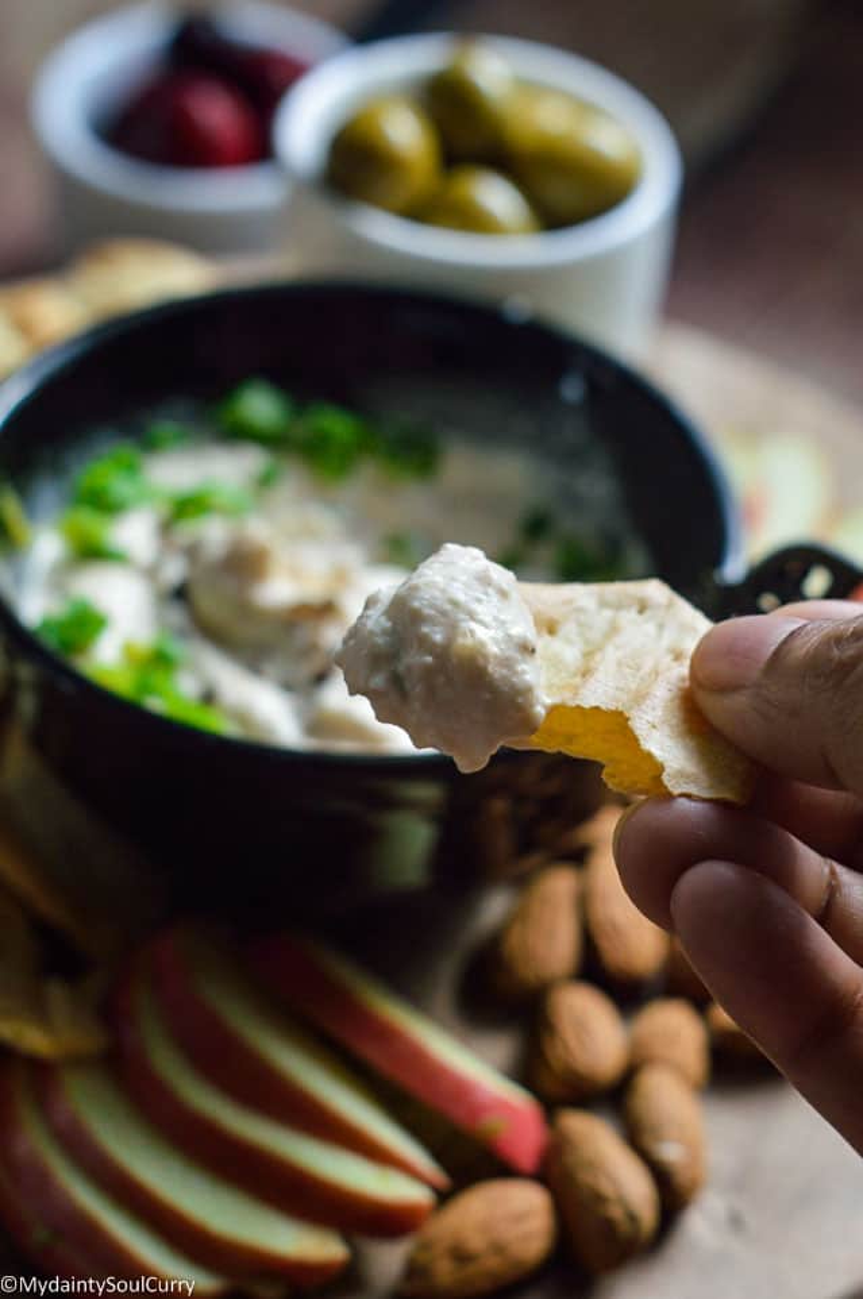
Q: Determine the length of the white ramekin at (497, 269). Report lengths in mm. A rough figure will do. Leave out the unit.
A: 82
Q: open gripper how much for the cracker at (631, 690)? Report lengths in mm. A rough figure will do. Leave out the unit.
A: 34
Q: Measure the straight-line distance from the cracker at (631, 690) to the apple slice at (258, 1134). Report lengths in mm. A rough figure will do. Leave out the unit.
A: 100
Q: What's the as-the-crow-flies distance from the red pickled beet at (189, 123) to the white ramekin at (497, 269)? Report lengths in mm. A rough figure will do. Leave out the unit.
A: 140
